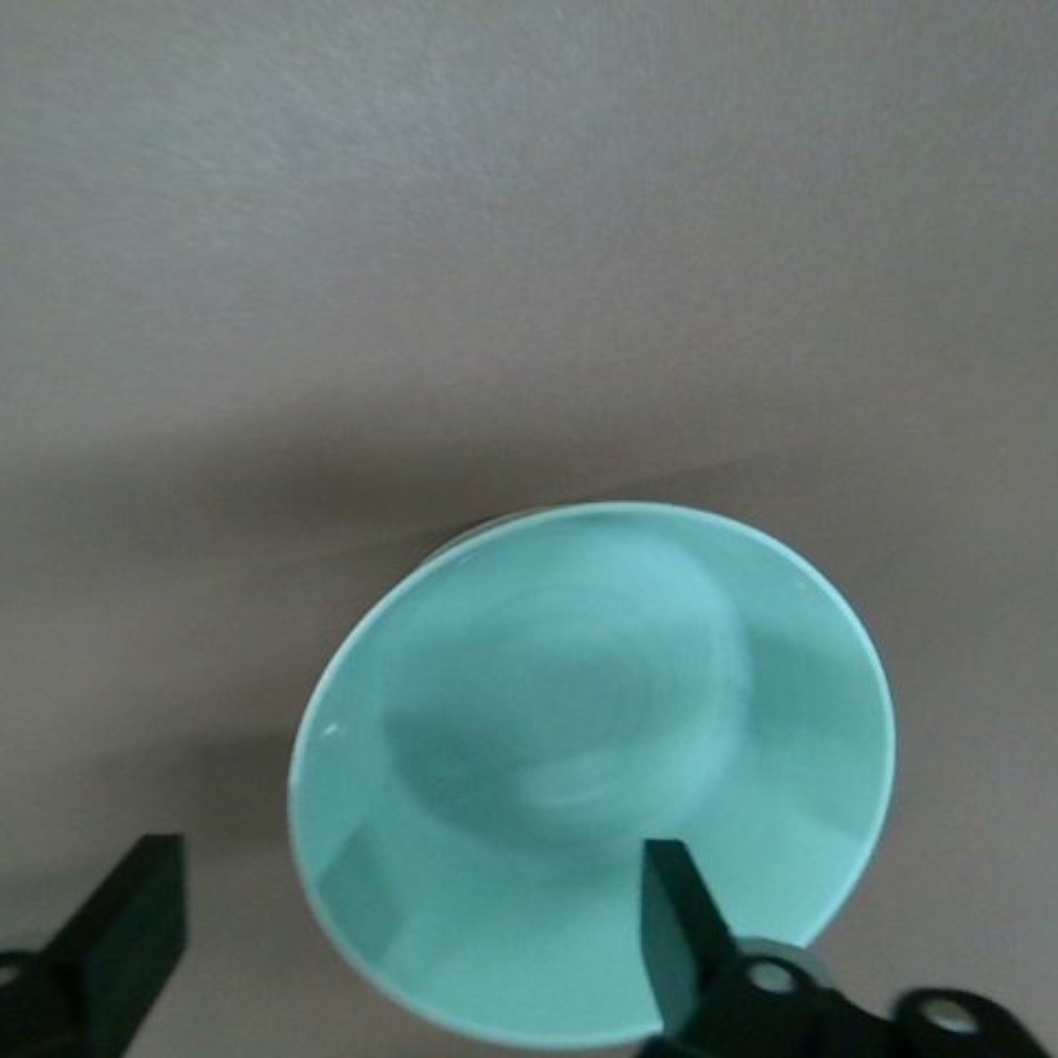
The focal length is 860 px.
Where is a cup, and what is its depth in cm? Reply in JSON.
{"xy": [591, 677], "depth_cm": 19.6}
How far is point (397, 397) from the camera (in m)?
0.17
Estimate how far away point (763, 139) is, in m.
0.17
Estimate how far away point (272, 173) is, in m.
0.16
